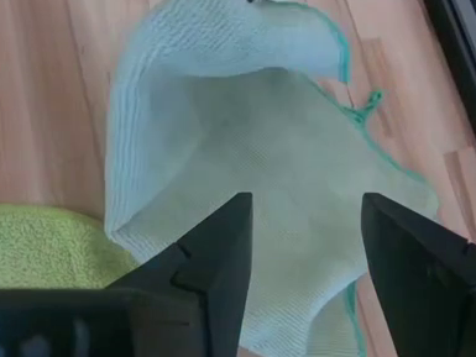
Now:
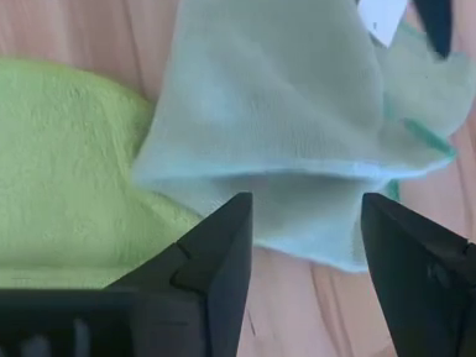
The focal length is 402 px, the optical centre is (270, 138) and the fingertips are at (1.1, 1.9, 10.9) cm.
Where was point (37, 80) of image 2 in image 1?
out of view
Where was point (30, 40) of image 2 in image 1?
[5, 190]
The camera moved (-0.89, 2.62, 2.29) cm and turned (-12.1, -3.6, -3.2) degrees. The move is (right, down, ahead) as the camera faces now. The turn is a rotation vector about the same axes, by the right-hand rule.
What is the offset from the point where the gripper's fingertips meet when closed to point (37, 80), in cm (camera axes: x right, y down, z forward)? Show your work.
In image 1: out of view, so can't triangulate
Depth by eye ≈ 21.1 cm
Right of the camera ≈ -12.4 cm
Down from the camera ≈ -3.0 cm
From the fingertips = (right, down, depth) - fingertips = (-12.4, -3.0, 21.1) - (1.1, 1.9, 10.9) = (-13.5, -4.9, 10.2) cm
Between the fingers? no
